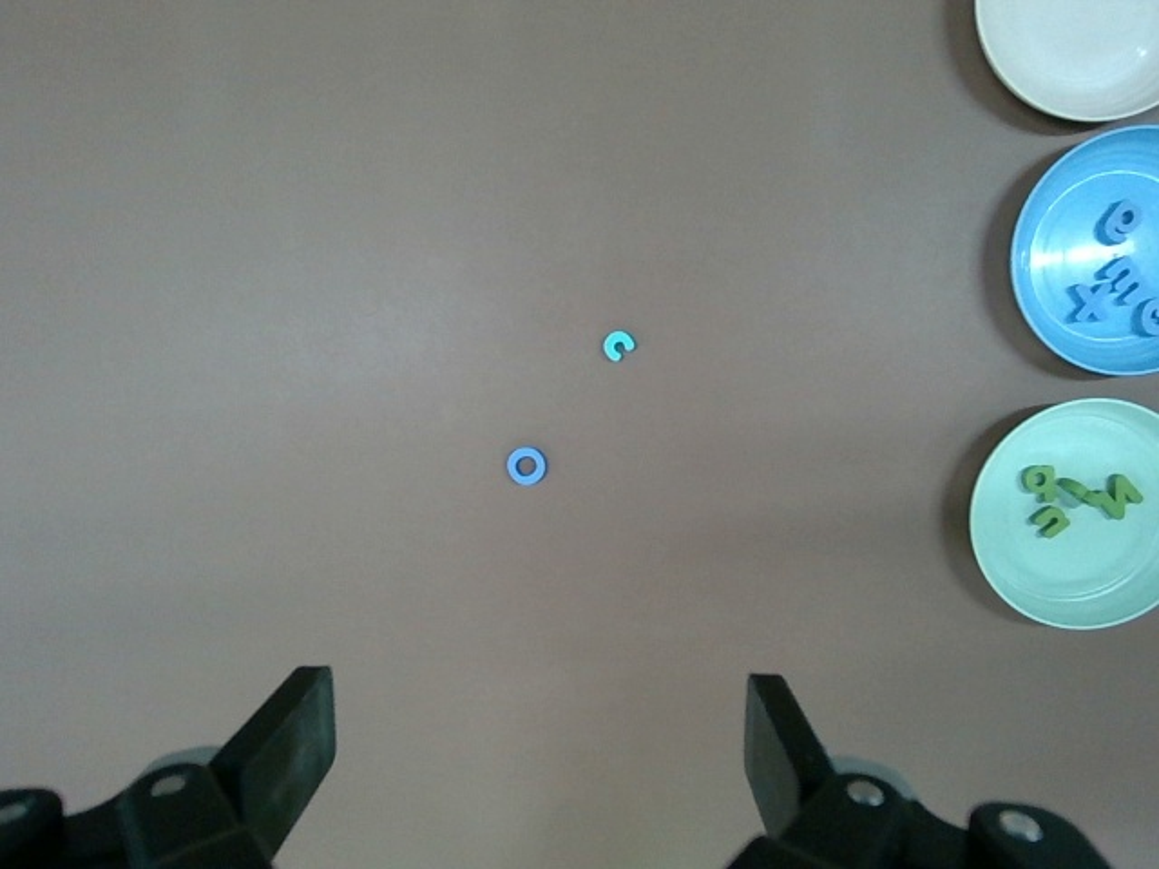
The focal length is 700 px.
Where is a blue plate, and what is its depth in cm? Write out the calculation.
Position in the image: (1083, 252)
Opposite edges: (1084, 143), (1084, 366)
Size in pixels = 366 − 143 = 223 px
Real size ≈ 17.9 cm
Distance from the camera = focal length × real size ÷ size in pixels = 700 × 17.9 ÷ 223 = 56.2 cm
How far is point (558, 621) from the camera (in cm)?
63.2
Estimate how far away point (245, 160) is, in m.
0.597
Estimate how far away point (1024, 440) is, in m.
0.599
